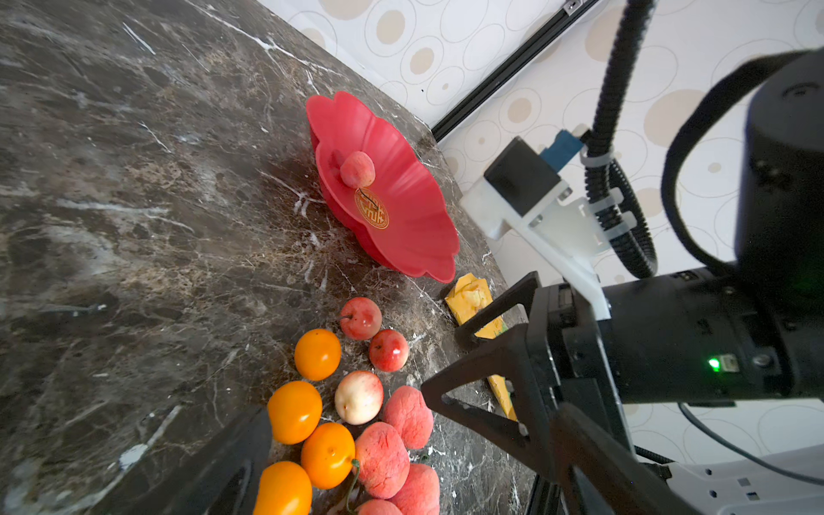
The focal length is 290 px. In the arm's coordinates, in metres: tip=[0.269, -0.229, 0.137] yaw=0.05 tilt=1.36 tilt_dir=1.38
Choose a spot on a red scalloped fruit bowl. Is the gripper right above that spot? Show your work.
Red scalloped fruit bowl: at (399, 220)
Spot straight below the gripper: (232, 477)
Gap right in the picture ≈ 0.111 m
Gap up in the picture ≈ 0.302 m
Picture right, in the arm's axes = (cos(yaw), sin(yaw)) = (cos(0.05), sin(0.05)) = (0.999, 0.050)
Picture up, in the arm's axes = (-sin(yaw), cos(yaw)) = (-0.050, 0.999)
Move = gap right * picture right + gap up * picture up = 0.111 * (0.999, 0.050) + 0.302 * (-0.050, 0.999) = (0.096, 0.307) m
Target = tip + move = (0.269, -0.229) + (0.096, 0.307) = (0.365, 0.078) m
Length of the move = sqrt(0.096^2 + 0.307^2) = 0.322 m
Lined up (within 0.02 m)? 0.322 >= 0.02, so no
